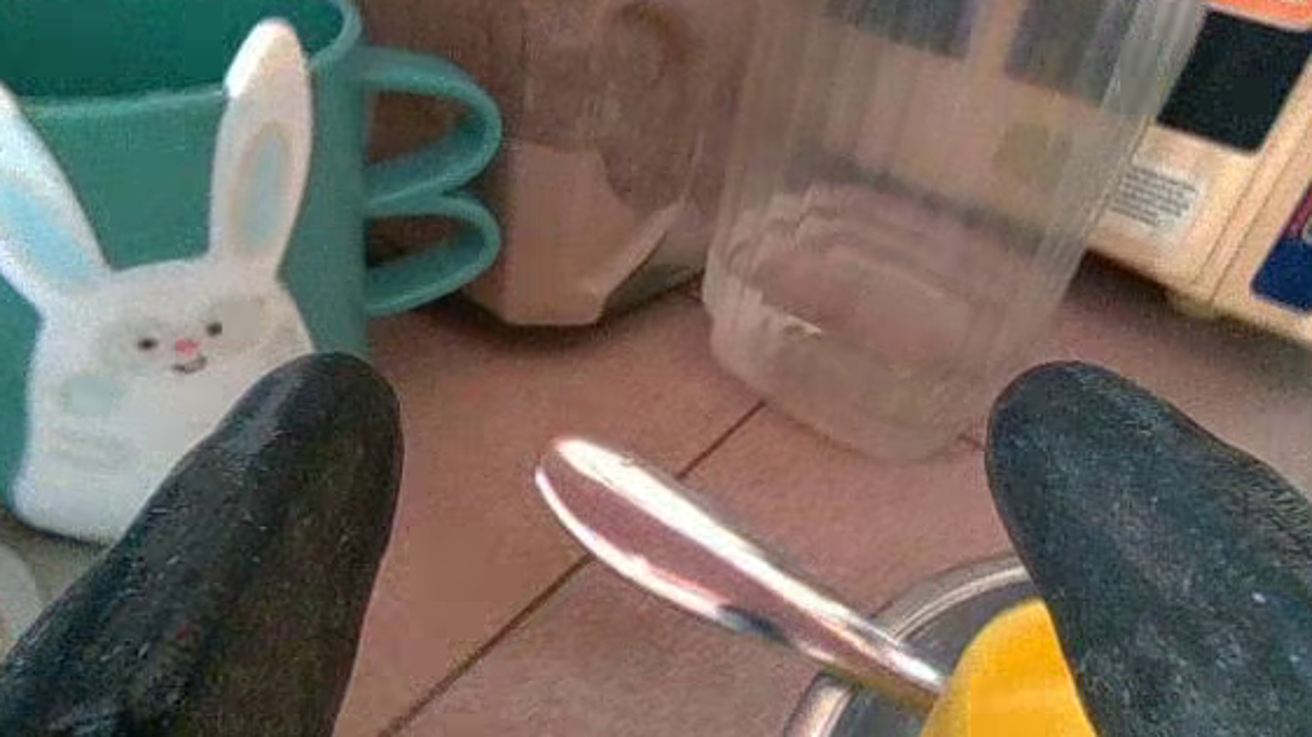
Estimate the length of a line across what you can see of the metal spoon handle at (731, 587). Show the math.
Actual size ≈ 1.3 cm
Opposite edges: (710, 620), (758, 548)
Apparent size = √((758 - 710)² + (620 - 548)²) = 87 px
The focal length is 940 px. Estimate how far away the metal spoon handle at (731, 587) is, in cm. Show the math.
Depth = focal length × actual size / apparent size = 940 × 1.3 / 87 = 14.0 cm
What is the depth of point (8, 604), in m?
0.162
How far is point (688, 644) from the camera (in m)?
0.181
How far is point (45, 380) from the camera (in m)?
0.141
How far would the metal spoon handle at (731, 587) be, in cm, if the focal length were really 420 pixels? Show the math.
Depth = focal length × actual size / apparent size = 420 × 1.3 / 87 = 6.3 cm
